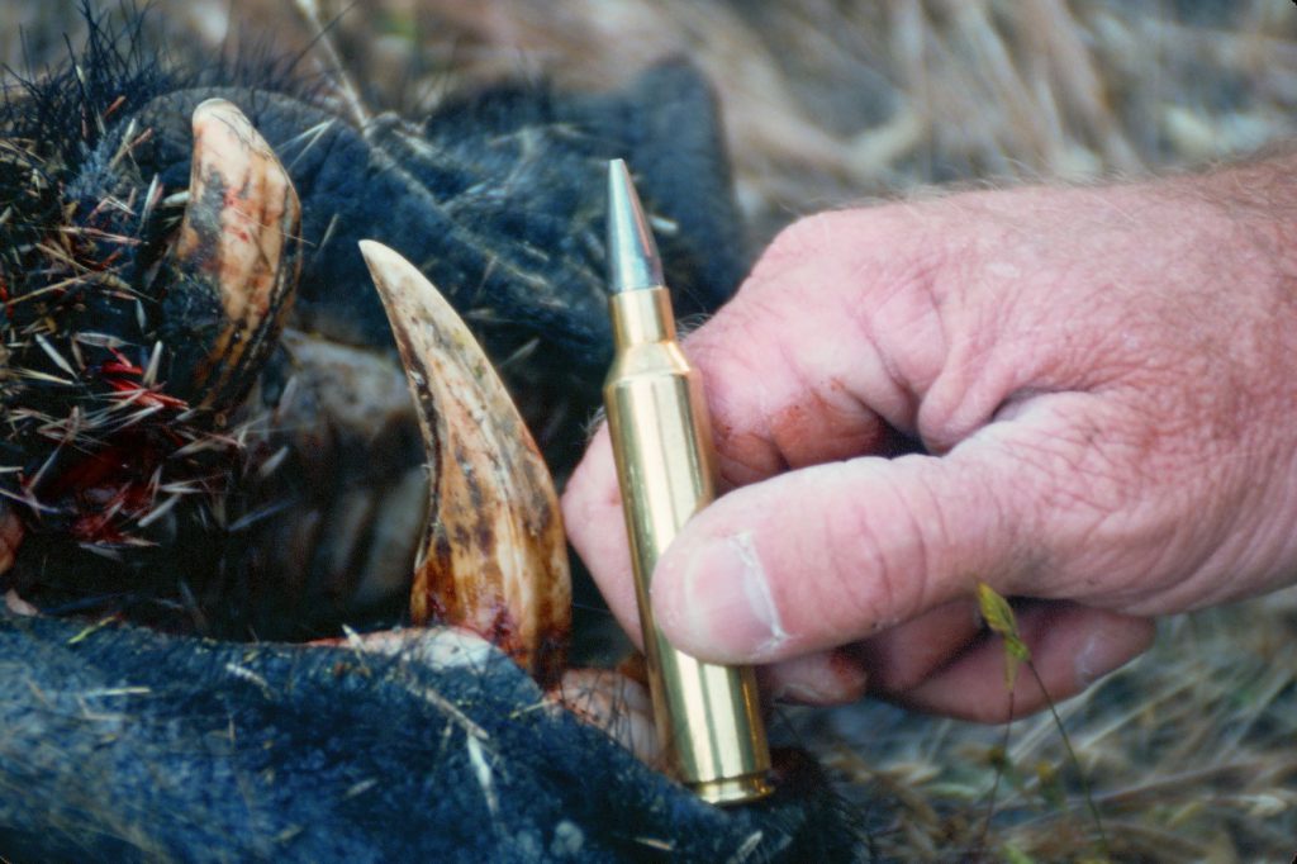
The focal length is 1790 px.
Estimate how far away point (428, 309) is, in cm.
22.4
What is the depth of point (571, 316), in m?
0.274
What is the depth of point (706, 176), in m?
0.301
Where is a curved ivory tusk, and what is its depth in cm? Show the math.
Position in the image: (478, 485)
Endpoints: (380, 245), (536, 677)
Span in the image = sqrt((536 - 380)**2 + (677 - 245)**2) = 459 px
Real span ~ 5.7 cm
Depth = focal length * real span / span in the image = 1790 * 5.7 / 459 = 22.2 cm
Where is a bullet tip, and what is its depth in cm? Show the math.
Position in the image: (630, 236)
Endpoints: (616, 160), (639, 288)
Span in the image = sqrt((639 - 616)**2 + (288 - 160)**2) = 130 px
Real span ~ 1.7 cm
Depth = focal length * real span / span in the image = 1790 * 1.7 / 130 = 23.4 cm
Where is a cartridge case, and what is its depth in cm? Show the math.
Position in the image: (654, 521)
Endpoints: (631, 290), (720, 801)
Span in the image = sqrt((720 - 631)**2 + (801 - 290)**2) = 519 px
Real span ~ 6.4 cm
Depth = focal length * real span / span in the image = 1790 * 6.4 / 519 = 22.1 cm
